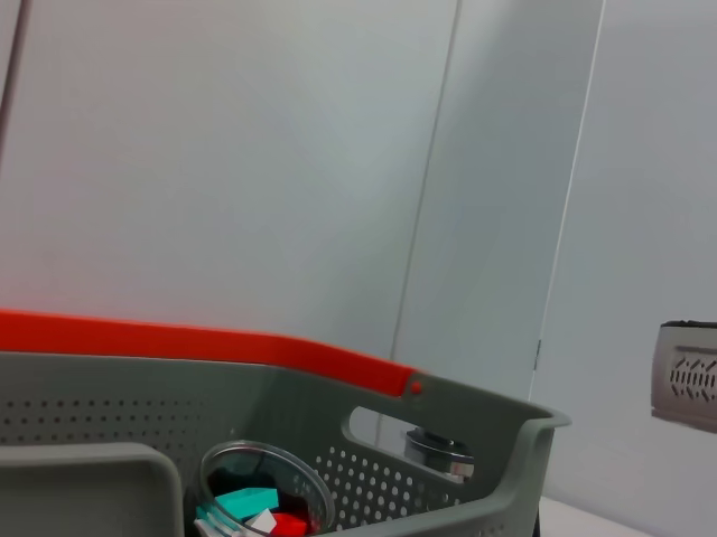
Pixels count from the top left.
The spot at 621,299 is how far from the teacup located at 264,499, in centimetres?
71.2 centimetres.
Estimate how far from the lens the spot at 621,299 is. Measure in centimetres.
94.2 centimetres.
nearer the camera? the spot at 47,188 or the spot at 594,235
The spot at 47,188.
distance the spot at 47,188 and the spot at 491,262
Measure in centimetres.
56.1 centimetres.
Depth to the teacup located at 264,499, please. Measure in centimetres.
37.2 centimetres.
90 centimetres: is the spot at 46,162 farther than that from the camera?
No.
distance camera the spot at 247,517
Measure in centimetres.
35.4 centimetres.
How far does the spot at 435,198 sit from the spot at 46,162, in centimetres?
41.2 centimetres.
